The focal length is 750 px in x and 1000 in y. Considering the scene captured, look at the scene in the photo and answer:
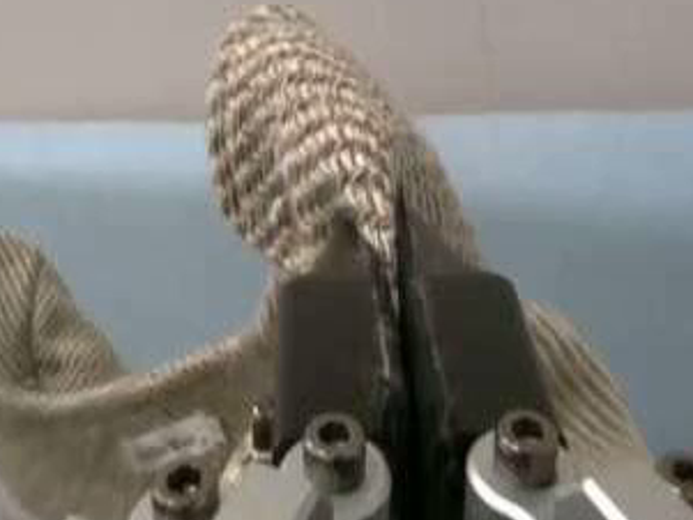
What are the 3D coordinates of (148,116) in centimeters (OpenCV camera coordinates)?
(-29.6, -16.2, 110.2)

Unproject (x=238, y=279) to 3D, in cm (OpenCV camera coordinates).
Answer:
(-13.4, 1.7, 91.5)

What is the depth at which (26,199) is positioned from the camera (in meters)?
1.12

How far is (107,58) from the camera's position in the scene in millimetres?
1104

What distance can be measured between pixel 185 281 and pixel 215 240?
0.09 meters

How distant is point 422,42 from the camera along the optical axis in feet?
2.70

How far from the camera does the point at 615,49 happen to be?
0.72 m

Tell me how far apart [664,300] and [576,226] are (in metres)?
0.08

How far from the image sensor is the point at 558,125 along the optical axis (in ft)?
2.32

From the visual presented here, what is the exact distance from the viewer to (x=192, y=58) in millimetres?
1008

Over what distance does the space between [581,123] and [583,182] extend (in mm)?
60

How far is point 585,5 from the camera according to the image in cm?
71.9

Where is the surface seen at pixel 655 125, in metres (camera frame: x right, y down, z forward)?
(0.267, -0.088, 0.662)

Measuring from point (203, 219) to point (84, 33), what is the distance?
1.221ft

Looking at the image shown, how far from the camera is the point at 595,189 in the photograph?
25.51 inches

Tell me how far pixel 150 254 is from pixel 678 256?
651 millimetres

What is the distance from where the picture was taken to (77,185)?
103.8 cm
